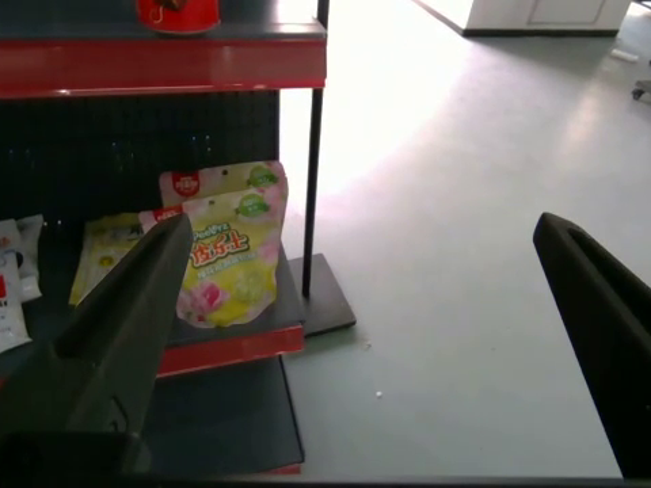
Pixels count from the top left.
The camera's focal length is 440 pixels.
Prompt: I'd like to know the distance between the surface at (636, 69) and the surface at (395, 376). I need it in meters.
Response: 3.16 m

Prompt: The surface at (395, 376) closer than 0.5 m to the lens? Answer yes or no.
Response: no

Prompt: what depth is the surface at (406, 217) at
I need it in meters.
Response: 1.74 m

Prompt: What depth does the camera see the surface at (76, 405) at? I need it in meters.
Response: 0.07 m

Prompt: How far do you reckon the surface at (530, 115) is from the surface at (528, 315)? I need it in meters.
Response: 1.42 m

